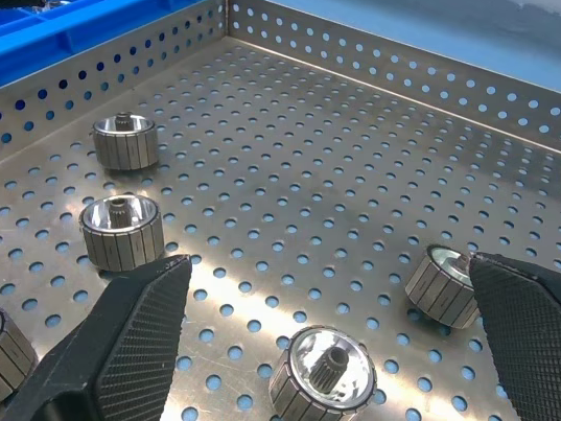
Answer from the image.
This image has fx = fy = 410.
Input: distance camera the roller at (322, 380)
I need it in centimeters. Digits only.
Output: 15.2
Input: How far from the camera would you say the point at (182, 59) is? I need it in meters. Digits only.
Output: 0.382
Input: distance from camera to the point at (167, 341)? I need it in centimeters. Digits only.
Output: 8.4
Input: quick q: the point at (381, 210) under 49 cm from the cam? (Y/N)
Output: Y
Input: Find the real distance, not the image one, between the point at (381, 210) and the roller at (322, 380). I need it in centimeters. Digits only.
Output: 14.0
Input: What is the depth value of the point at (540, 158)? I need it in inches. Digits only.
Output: 13.0
